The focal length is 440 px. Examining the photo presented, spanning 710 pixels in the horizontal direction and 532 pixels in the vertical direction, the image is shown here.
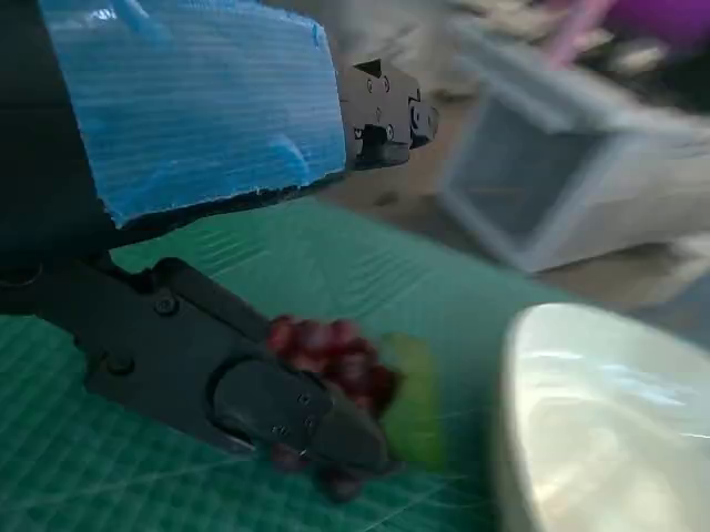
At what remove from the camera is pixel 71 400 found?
0.201 m

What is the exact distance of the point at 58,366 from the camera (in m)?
0.210

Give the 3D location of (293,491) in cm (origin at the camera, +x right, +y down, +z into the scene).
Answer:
(-2.9, 10.6, 20.5)

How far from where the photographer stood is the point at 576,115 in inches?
49.62

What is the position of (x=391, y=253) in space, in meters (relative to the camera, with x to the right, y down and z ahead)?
(0.034, -0.014, 0.394)

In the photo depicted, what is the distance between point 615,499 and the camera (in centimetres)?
26.6

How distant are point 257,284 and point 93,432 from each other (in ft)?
0.445

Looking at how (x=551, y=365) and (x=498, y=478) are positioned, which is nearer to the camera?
(x=498, y=478)

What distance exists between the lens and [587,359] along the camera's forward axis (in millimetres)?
330

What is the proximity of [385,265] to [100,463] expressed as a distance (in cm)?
24.9

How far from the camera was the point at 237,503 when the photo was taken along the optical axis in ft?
0.633

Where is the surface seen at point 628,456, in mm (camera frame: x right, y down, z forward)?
(191, 130, 299)

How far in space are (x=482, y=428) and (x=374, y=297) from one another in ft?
0.394

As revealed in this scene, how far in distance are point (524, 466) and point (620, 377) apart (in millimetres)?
198

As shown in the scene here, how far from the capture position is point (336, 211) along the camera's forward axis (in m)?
0.415

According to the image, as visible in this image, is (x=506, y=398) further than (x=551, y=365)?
No

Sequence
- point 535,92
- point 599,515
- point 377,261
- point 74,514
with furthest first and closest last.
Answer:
point 535,92 > point 377,261 > point 599,515 > point 74,514

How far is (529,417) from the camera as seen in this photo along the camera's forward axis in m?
0.293

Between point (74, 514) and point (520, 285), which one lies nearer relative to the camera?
point (74, 514)

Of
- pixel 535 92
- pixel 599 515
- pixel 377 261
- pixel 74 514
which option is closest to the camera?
pixel 74 514

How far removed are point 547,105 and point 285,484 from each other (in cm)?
141.7

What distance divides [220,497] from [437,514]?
4.32 inches

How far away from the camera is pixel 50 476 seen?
0.579 ft
